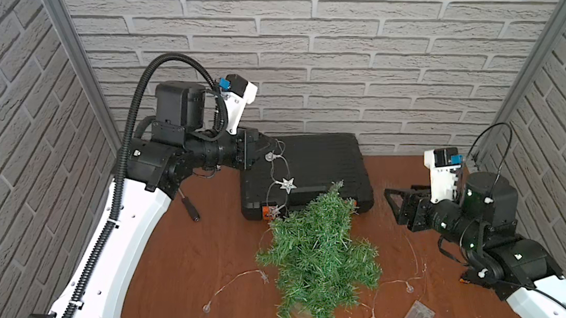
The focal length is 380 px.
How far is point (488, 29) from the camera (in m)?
0.94
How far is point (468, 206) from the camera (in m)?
0.55
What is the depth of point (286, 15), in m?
0.92
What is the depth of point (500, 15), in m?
0.92
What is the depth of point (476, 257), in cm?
52.7
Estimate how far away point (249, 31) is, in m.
0.95
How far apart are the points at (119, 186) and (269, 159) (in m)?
0.33
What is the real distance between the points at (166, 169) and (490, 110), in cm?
104.5
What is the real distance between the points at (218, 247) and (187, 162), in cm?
54.4
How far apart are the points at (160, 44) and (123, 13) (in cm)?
10.8
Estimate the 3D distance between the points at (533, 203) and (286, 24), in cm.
80.4
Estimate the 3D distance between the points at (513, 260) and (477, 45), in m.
0.70
